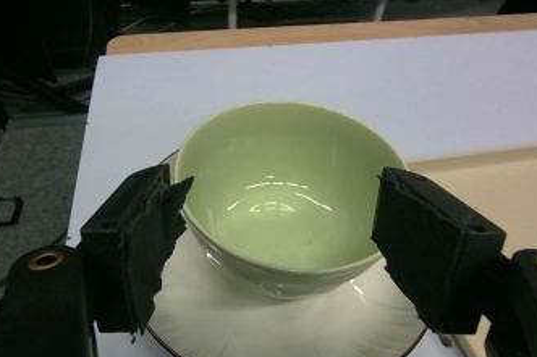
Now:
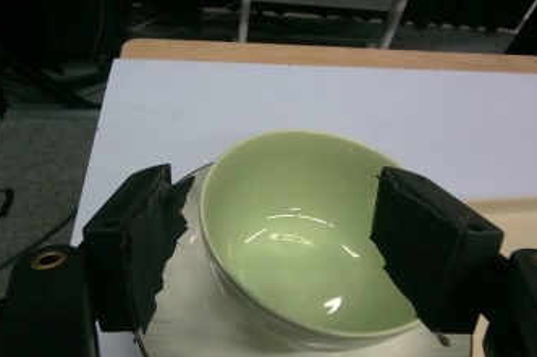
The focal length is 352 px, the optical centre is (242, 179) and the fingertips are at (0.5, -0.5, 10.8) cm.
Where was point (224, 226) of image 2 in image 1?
[204, 197]
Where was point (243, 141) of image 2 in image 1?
[214, 115]
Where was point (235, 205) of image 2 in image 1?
[213, 177]
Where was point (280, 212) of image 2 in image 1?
[260, 181]
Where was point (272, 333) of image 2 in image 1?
[261, 289]
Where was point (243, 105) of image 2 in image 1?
[225, 88]
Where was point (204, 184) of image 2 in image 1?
[178, 157]
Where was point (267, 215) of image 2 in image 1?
[247, 185]
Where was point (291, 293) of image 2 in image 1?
[276, 251]
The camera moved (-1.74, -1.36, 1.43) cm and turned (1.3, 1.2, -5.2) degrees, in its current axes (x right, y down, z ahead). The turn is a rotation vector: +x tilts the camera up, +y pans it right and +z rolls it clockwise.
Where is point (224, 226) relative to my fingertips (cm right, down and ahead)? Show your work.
In image 1: (204, 197)
Lens distortion: small
With the camera's turn undone = (204, 197) rotated by (-1.3, -1.2, 5.2) degrees = (195, 201)
Shift in x = 195 - 224 = -29 px
Pixels from centre = 195 - 242 = -47 px
Depth = (focal length · move right - pixels from centre · move ahead) / shift = (352 · (-1.74) - (-47) · 1.43) / (-29) = (-612.48 - (-67.21)) / (-29) = -545.27 / (-29) = 18.8 cm
Right of the camera = (x - centre x) · depth / focal length = (224 - 242) · 18.8 / 352 = -1.0 cm
Down from the camera = (y - centre y) · depth / focal length = (226 - 179) · 18.8 / 352 = 2.5 cm
Offset = (right, down, depth) - fingertips = (-1.0, 2.5, 18.8) - (0.5, -0.5, 10.8) = (-1.5, 3.0, 8.0) cm
Between the fingers? no
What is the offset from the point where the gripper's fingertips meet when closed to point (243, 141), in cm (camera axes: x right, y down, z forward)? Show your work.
In image 1: (214, 115)
Lens distortion: small
With the camera's turn undone = (214, 115) rotated by (-1.3, -1.2, 5.2) degrees = (212, 121)
Shift in x = 212 - 243 = -31 px
Pixels from centre = 212 - 242 = -30 px
Depth = (focal length · move right - pixels from centre · move ahead) / shift = (352 · (-1.74) - (-30) · 1.43) / (-31) = (-612.48 - (-42.9)) / (-31) = -569.58 / (-31) = 18.4 cm
Right of the camera = (x - centre x) · depth / focal length = (243 - 242) · 18.4 / 352 = 0.1 cm
Down from the camera = (y - centre y) · depth / focal length = (141 - 179) · 18.4 / 352 = -2.0 cm
Offset = (right, down, depth) - fingertips = (0.1, -2.0, 18.4) - (0.5, -0.5, 10.8) = (-0.4, -1.5, 7.6) cm
Between the fingers? no
